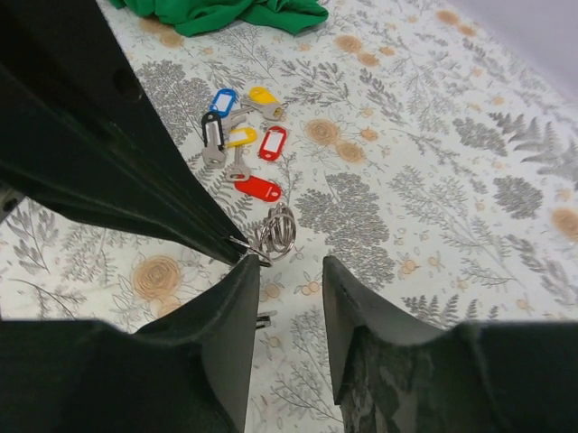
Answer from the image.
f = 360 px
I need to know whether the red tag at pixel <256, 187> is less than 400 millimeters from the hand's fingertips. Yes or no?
Yes.
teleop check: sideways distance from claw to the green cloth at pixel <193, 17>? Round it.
13 centimeters to the left.
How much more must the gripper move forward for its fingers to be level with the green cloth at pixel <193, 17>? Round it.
41 centimeters.
